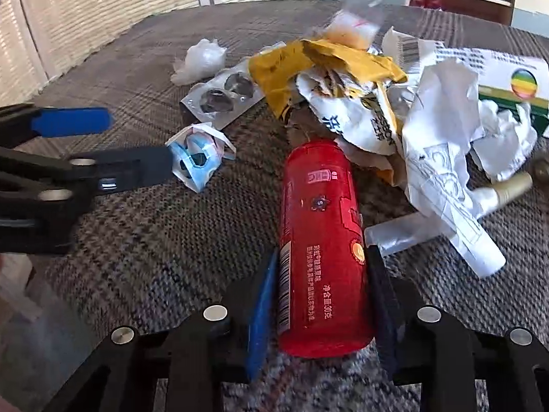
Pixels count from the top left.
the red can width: 3 cm.
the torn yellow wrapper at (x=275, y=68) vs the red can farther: The torn yellow wrapper.
